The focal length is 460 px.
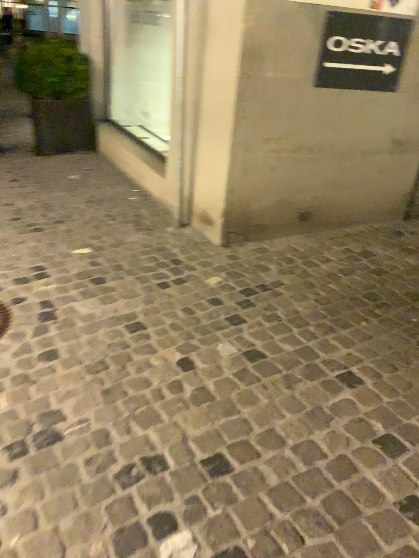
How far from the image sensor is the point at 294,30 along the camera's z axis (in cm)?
259

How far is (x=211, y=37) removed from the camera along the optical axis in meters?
2.77

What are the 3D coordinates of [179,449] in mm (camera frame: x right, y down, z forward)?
(-99, 585, 1527)

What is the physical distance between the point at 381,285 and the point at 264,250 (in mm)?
777

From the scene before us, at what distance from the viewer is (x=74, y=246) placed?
3.07 m

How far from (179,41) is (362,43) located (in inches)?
48.0

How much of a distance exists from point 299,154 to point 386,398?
1.72m

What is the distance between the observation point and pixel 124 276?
2668 mm

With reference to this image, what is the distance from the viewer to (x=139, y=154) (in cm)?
467

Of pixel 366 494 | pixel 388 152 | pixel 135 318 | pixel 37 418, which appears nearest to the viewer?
pixel 366 494

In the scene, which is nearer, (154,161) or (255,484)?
(255,484)

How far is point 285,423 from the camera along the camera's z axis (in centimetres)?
164

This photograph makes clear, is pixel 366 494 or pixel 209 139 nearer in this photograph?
pixel 366 494

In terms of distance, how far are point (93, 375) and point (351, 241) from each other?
200cm

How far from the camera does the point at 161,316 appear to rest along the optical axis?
227cm

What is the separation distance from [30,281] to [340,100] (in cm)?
215

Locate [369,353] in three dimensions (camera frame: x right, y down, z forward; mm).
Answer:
(711, 356, 2043)

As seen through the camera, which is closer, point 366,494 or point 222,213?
point 366,494

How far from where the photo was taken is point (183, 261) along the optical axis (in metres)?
2.86

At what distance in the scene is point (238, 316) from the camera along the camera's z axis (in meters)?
2.28

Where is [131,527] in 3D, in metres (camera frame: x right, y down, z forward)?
(-0.21, 0.70, 1.26)

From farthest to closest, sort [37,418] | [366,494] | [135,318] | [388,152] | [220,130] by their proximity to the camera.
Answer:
[388,152] > [220,130] > [135,318] > [37,418] > [366,494]

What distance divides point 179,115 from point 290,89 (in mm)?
891
